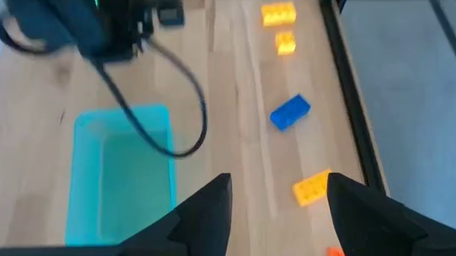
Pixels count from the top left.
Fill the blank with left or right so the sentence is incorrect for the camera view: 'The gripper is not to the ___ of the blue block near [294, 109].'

left

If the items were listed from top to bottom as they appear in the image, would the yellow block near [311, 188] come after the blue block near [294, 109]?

yes

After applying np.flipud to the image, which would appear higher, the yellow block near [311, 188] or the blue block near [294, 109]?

the yellow block

